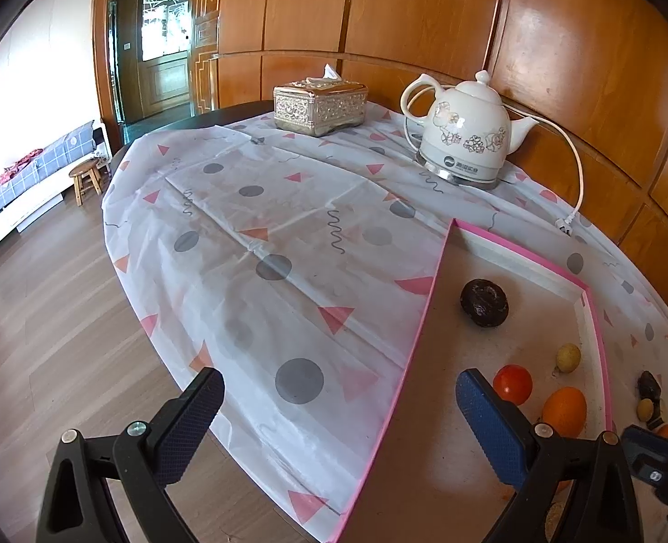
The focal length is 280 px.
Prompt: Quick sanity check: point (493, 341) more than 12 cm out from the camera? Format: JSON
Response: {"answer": true}

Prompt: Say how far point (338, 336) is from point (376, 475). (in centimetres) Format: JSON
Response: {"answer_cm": 9}

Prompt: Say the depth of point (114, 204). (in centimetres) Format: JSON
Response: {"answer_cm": 29}

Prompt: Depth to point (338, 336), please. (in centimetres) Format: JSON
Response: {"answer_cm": 19}

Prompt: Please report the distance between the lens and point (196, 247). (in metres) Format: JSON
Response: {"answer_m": 0.24}

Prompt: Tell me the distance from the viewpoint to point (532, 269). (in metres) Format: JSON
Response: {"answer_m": 0.24}

